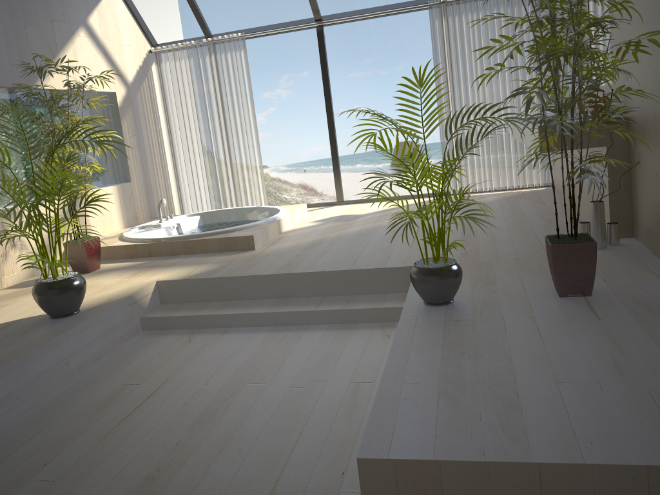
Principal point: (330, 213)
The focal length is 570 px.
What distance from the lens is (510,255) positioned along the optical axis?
3577 mm

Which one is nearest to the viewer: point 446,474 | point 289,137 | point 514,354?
point 446,474

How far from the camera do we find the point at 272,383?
109 inches

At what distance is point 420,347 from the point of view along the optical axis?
234cm

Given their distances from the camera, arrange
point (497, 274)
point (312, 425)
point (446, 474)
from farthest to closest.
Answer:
point (497, 274) → point (312, 425) → point (446, 474)

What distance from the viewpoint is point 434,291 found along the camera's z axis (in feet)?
8.96

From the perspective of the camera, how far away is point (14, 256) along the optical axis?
457cm

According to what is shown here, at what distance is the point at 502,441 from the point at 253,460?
98 cm

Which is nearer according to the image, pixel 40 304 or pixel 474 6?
pixel 40 304

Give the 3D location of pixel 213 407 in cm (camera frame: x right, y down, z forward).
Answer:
(-53, 89, 261)

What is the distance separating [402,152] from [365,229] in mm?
2456

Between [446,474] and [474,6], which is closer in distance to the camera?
[446,474]

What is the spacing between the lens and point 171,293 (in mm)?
4031

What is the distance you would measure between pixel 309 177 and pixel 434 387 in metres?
15.0

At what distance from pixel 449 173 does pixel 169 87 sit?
5053mm

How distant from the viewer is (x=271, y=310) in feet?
11.8

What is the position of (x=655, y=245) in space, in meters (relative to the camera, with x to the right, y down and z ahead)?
(1.84, 0.18, 3.22)

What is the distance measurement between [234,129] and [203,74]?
2.43 ft

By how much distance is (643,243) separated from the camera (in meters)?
3.44

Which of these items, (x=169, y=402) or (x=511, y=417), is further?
(x=169, y=402)

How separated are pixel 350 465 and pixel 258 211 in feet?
14.4

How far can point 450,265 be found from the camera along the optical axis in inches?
104

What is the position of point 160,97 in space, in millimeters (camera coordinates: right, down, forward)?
(-2044, -1397, 6893)
